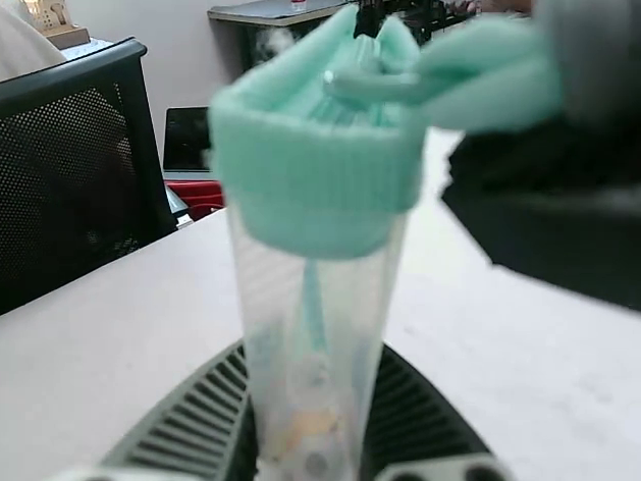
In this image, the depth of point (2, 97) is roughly 47.5cm.
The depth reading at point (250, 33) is 229.4cm.
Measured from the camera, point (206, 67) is 229.3cm away.
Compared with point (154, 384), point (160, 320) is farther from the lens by 6.0cm.
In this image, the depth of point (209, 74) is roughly 232.0cm.
